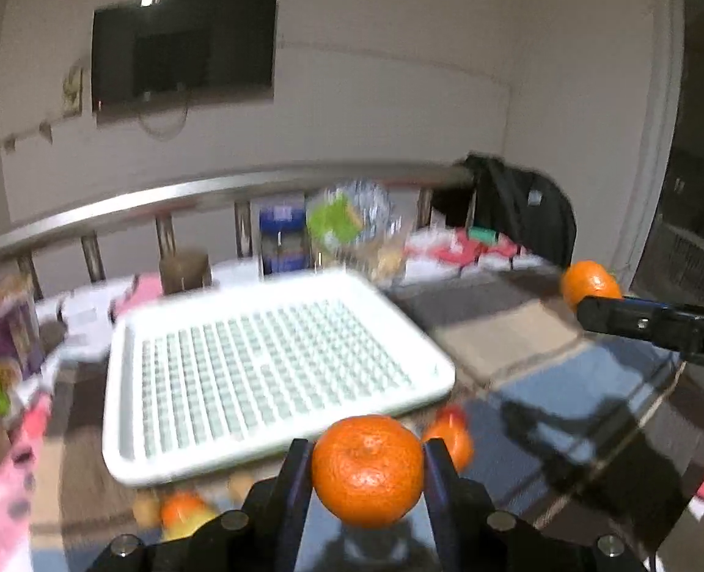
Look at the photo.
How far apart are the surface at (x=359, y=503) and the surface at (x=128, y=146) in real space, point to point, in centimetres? 170.6 cm
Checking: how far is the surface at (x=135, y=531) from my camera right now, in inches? 7.9 in
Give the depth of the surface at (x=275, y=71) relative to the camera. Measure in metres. 1.461 m
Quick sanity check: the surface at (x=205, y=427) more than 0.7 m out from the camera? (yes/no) no
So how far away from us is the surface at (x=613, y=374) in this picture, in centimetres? 39.0 cm
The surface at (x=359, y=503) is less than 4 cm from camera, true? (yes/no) no
